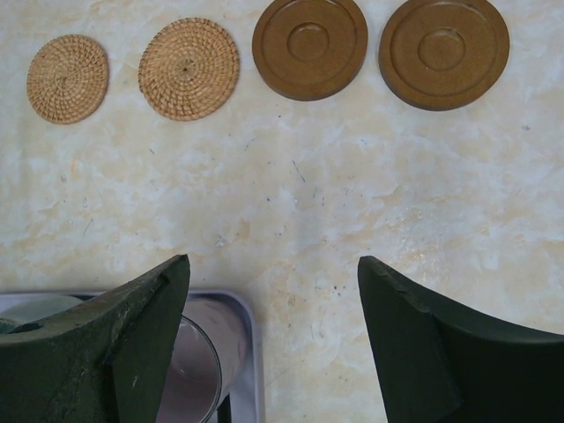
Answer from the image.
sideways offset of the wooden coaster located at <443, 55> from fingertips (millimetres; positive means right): 150
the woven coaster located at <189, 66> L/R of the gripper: left
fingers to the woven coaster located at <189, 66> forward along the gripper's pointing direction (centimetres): 25.7
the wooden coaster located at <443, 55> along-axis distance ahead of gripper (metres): 0.227
